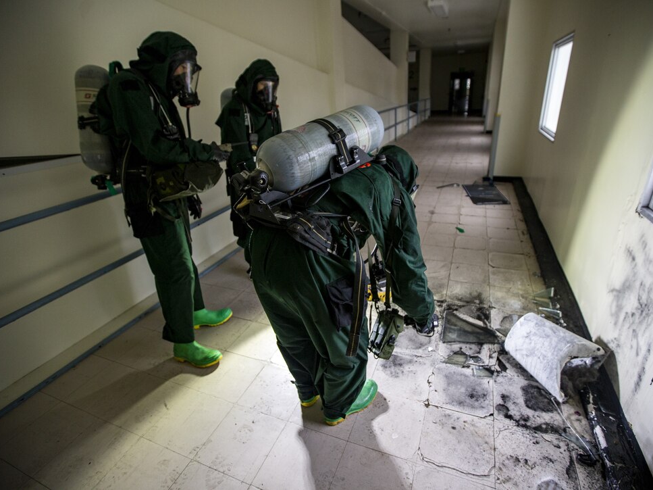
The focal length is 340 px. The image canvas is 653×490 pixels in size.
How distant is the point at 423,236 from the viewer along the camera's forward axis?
3.53 metres

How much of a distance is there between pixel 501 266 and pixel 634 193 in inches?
53.2

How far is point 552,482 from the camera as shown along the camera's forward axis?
4.20 feet

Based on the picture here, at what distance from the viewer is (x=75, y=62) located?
208cm

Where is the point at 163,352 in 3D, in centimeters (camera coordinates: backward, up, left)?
(-218, -68, 103)

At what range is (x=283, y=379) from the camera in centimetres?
190

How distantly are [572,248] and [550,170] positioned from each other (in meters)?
1.26

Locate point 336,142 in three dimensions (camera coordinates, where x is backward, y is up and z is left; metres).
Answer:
(-1.11, 0.34, -0.04)

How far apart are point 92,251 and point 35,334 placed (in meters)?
0.56

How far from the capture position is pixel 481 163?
643cm

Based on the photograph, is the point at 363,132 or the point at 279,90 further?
the point at 279,90

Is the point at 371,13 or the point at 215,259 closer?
the point at 215,259

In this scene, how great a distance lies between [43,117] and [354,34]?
22.2ft

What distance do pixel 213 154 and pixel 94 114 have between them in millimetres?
585

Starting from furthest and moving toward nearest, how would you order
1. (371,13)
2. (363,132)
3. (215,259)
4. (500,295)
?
1. (371,13)
2. (215,259)
3. (500,295)
4. (363,132)

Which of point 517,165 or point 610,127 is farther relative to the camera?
point 517,165

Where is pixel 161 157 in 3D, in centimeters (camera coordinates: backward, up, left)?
(-166, 42, 79)

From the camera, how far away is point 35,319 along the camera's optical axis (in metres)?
2.03

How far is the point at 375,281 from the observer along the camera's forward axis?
150cm

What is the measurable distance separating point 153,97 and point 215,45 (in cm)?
172

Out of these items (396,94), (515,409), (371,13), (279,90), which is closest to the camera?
(515,409)

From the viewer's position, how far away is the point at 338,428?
159 centimetres

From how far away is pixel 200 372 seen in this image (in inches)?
79.2
